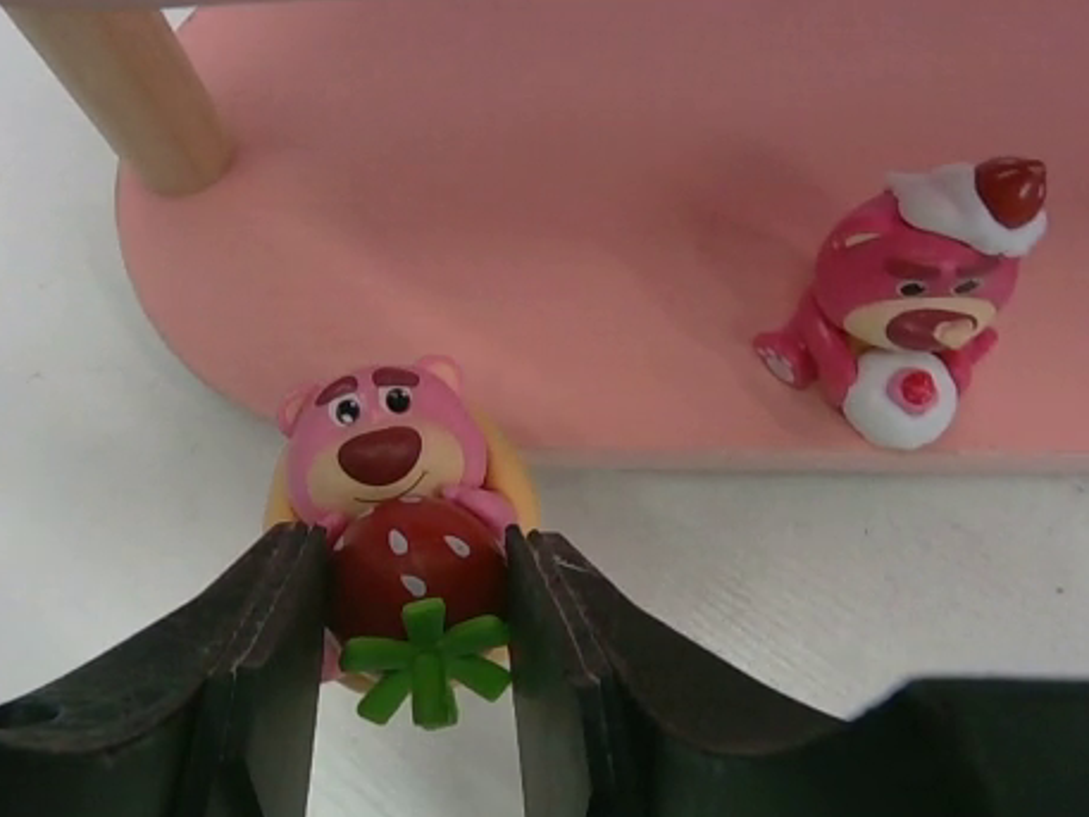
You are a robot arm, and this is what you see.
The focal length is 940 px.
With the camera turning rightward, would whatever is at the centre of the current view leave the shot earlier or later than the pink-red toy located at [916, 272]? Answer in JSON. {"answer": "earlier"}
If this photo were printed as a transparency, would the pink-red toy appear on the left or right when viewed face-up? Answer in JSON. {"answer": "right"}
